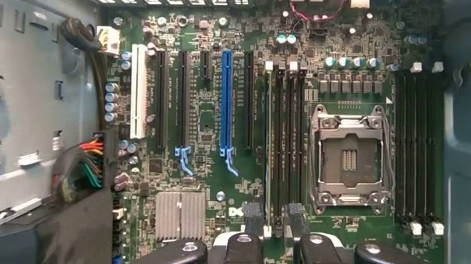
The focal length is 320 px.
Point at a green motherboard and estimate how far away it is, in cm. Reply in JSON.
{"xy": [240, 82], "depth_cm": 30.4}
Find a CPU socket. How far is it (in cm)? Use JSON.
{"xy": [350, 157], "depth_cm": 30.1}
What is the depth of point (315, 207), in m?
0.298
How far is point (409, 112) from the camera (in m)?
0.301
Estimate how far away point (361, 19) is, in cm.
30.6
